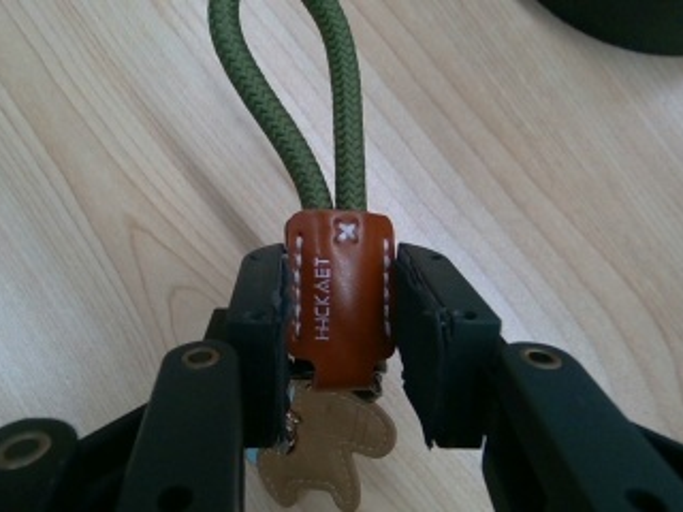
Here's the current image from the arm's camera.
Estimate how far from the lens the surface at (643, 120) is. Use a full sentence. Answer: Relative to the camera, the surface at (643, 120) sits at a depth of 0.192 m.
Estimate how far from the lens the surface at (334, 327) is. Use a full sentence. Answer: Relative to the camera, the surface at (334, 327) sits at a depth of 0.097 m.
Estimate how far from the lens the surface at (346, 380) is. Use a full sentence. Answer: Relative to the camera, the surface at (346, 380) sits at a depth of 0.097 m.
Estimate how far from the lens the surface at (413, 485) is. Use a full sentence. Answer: Relative to the camera, the surface at (413, 485) sits at a depth of 0.163 m.
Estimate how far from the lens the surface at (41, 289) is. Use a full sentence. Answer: Relative to the camera, the surface at (41, 289) sits at a depth of 0.157 m.
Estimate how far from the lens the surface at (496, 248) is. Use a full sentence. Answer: Relative to the camera, the surface at (496, 248) sits at a depth of 0.178 m.
